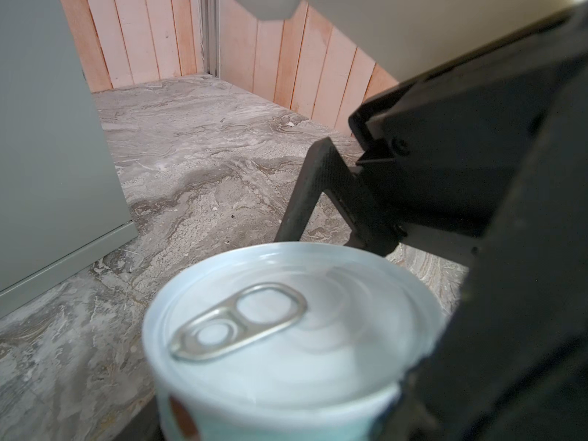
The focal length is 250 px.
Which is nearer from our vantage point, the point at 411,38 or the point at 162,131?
the point at 411,38

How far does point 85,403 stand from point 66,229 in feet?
0.414

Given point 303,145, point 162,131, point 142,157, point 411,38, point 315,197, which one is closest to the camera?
point 411,38

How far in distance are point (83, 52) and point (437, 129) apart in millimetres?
663

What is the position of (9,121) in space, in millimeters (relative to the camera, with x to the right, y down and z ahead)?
(-171, -56, 151)

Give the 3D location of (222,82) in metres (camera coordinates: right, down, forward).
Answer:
(-0.187, -0.336, 0.658)

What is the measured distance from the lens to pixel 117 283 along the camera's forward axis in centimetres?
23.1

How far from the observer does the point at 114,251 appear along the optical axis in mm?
253

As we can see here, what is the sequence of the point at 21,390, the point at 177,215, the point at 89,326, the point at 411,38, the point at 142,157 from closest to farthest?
the point at 411,38 → the point at 21,390 → the point at 89,326 → the point at 177,215 → the point at 142,157

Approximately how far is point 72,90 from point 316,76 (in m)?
0.564

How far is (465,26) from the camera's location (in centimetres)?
6.3

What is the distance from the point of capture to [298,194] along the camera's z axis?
0.113 metres

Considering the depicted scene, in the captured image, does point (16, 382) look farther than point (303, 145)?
No

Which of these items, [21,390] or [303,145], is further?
[303,145]

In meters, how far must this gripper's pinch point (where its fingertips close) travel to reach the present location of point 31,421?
0.193

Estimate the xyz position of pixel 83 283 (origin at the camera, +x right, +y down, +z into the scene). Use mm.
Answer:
(-191, 54, 224)

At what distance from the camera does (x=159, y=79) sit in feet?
2.067

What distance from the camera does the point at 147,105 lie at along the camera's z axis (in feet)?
1.604

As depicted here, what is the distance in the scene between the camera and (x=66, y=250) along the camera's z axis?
0.213 meters

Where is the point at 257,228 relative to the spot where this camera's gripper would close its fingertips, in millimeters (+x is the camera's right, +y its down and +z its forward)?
(-46, -43, 222)

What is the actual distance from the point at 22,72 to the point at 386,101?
204 mm

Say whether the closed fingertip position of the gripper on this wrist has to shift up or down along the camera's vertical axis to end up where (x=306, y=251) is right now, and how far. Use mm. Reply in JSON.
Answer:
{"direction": "up", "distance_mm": 42}

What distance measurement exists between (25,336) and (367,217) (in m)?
0.265

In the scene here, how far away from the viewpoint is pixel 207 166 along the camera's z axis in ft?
1.266

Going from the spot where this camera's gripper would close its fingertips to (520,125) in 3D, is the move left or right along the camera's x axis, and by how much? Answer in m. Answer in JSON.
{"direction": "right", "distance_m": 0.047}

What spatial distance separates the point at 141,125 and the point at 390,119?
476 mm

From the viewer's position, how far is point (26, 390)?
0.546ft
